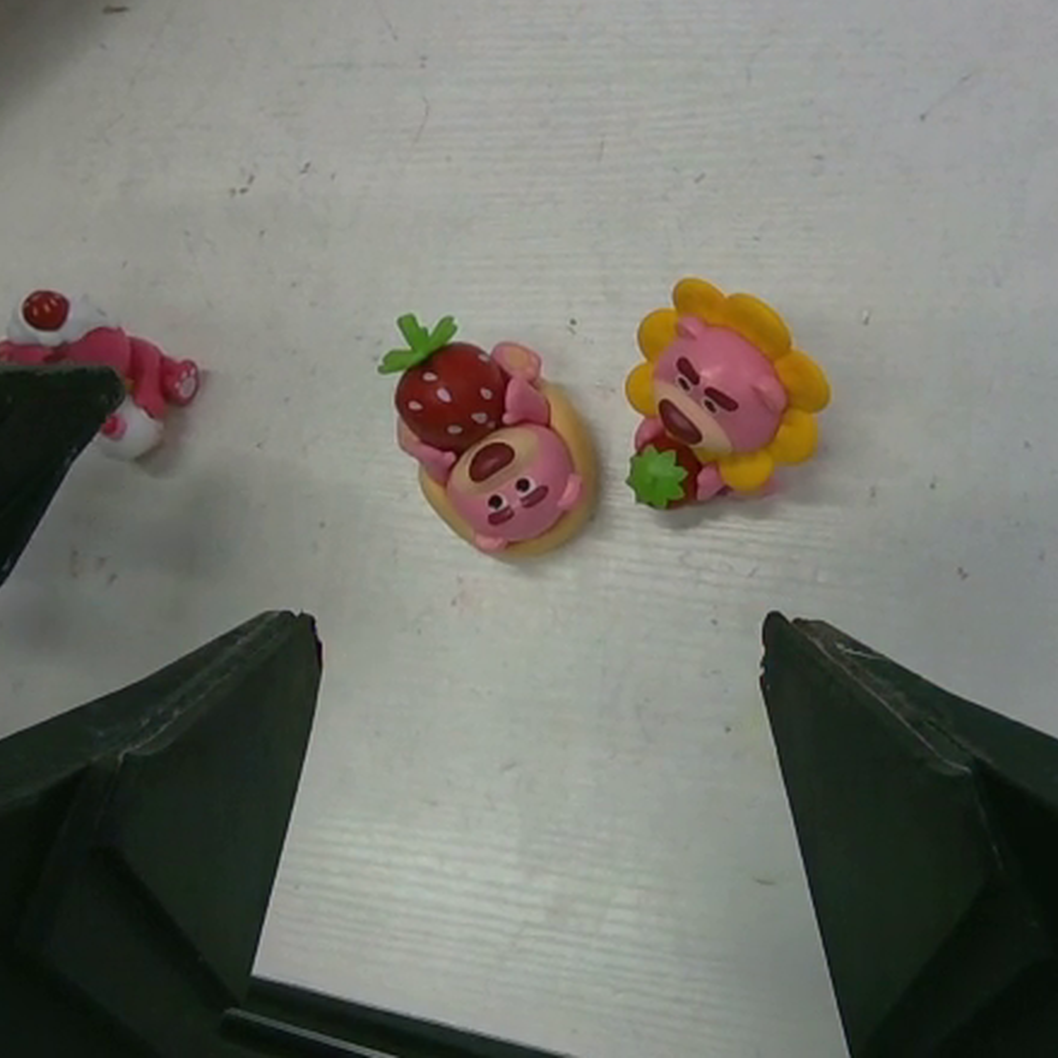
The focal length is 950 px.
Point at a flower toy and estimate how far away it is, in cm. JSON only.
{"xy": [727, 395], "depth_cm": 23.5}
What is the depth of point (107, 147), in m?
0.373
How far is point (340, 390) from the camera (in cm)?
32.4
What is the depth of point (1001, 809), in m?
0.072
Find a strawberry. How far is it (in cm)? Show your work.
Position in the image: (448, 397)
Endpoints: (404, 348), (489, 433)
Span in pixels = sqrt((489 - 404)^2 + (433 - 348)^2) = 120 px
Actual span ≈ 3.3 cm
Depth = focal length * actual span / span in pixels = 950 * 3.3 / 120 = 26.1 cm
